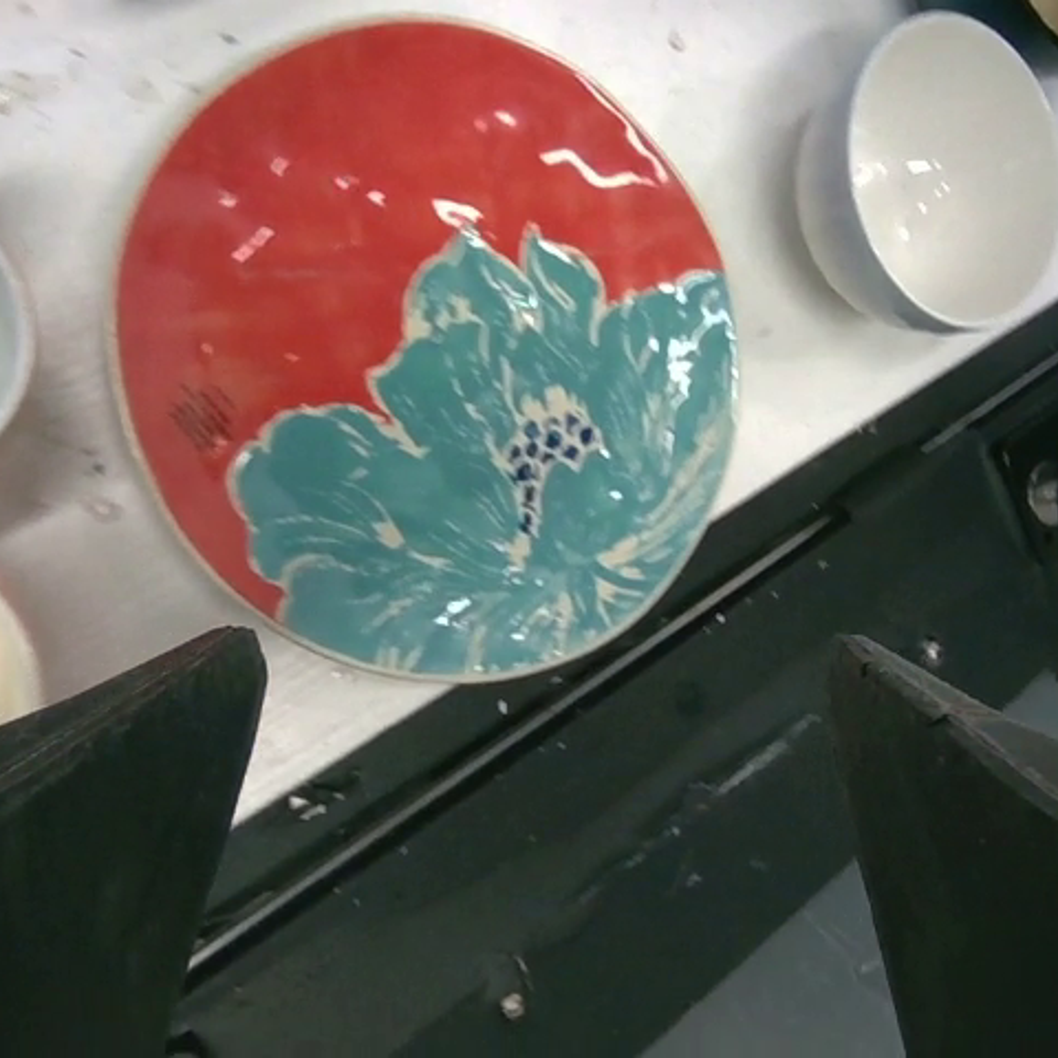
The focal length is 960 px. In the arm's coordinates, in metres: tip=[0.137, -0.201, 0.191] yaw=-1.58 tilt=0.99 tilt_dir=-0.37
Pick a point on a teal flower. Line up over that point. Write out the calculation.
Teal flower: at (479, 516)
Going straight down, the gripper lands at: (311, 599)
Error right in the picture: about 0.060 m
Error up in the picture: about 0.027 m
Picture right, in the arm's axes = (cos(yaw), sin(yaw)) = (cos(-1.58), sin(-1.58)) = (-0.009, -1.000)
Picture up, in the arm's axes = (-sin(yaw), cos(yaw)) = (1.000, -0.009)
Move = error right * picture right + error up * picture up = 0.060 * (-0.009, -1.000) + 0.027 * (1.000, -0.009) = (0.026, -0.060) m
Target = tip + move = (0.137, -0.201) + (0.026, -0.060) = (0.163, -0.261) m
Distance to move = sqrt(0.026^2 + (-0.060)^2) = 0.065 m
Lined up before the move (within 0.02 m)? 0.065 >= 0.02, so no
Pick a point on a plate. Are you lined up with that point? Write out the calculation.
Plate: at (426, 325)
Going straight down, the gripper lands at: (311, 599)
Error right in the picture: about 0.039 m
Error up in the picture: about 0.091 m
Picture right, in the arm's axes = (cos(yaw), sin(yaw)) = (cos(-1.58), sin(-1.58)) = (-0.009, -1.000)
Picture up, in the arm's axes = (-sin(yaw), cos(yaw)) = (1.000, -0.009)
Move = error right * picture right + error up * picture up = 0.039 * (-0.009, -1.000) + 0.091 * (1.000, -0.009) = (0.091, -0.040) m
Target = tip + move = (0.137, -0.201) + (0.091, -0.040) = (0.228, -0.241) m
Distance to move = sqrt(0.091^2 + (-0.040)^2) = 0.099 m
Lined up (within 0.02 m)? 0.099 >= 0.02, so no
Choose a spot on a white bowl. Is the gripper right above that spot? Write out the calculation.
White bowl: at (933, 175)
Going straight down, the gripper lands at: (311, 599)
Error right in the picture: about 0.254 m
Error up in the picture: about 0.175 m
Picture right, in the arm's axes = (cos(yaw), sin(yaw)) = (cos(-1.58), sin(-1.58)) = (-0.009, -1.000)
Picture up, in the arm's axes = (-sin(yaw), cos(yaw)) = (1.000, -0.009)
Move = error right * picture right + error up * picture up = 0.254 * (-0.009, -1.000) + 0.175 * (1.000, -0.009) = (0.173, -0.256) m
Target = tip + move = (0.137, -0.201) + (0.173, -0.256) = (0.310, -0.457) m
Distance to move = sqrt(0.173^2 + (-0.256)^2) = 0.309 m
Lined up (within 0.02 m)? 0.309 >= 0.02, so no
